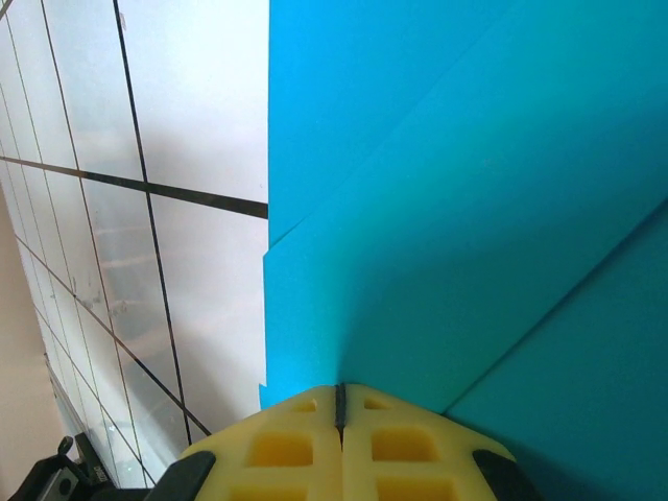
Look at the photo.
Range to the spot at column 472, row 235? A rough figure will do.
Answer:
Depth: 0.06 metres.
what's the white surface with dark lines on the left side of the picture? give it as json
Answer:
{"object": "tiled surface"}
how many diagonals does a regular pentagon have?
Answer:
a regular pentagon has five diagonals.
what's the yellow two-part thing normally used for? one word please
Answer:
gripping
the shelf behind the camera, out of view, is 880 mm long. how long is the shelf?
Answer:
880 mm long
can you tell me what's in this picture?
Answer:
a close-up of yellow gripper fingers against overlapping bright blue sheets, with a white tiled surface with dark lines off to the left.
